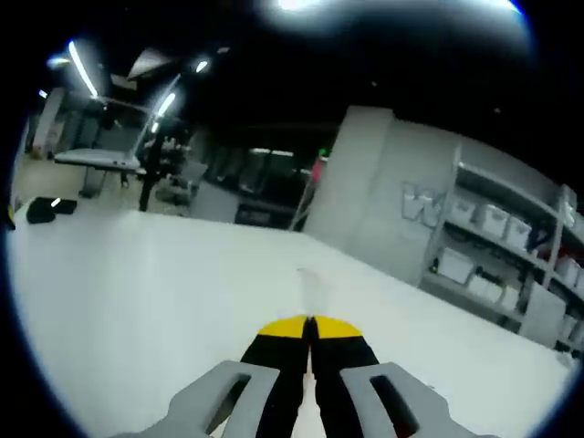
1. How far off is the bag at (315, 288) from point (411, 178)? Say it as you would aloud.
Two hundred twenty-two centimetres.
2. Which one's nearer, the bag at (315, 288) or point (226, 200)?
The bag at (315, 288).
3. Is the distance from the camera to point (209, 153) smaller than the distance from the camera to point (364, 172)?
Nope.
4. I'd like the distance from the camera to point (411, 178). Say it as you would aloud.
Two hundred five centimetres.
5. Point (443, 325) and point (386, 173): which of them is farther from the lens?
Point (386, 173).
6. Tell me the distance from the viewpoint to point (273, 272). Say it as you would aloud.
Forty-one centimetres.
7. Judging from the image, how far is point (386, 173) from point (209, 153)? Say it as you would aloud.
Three hundred seventy-nine centimetres.
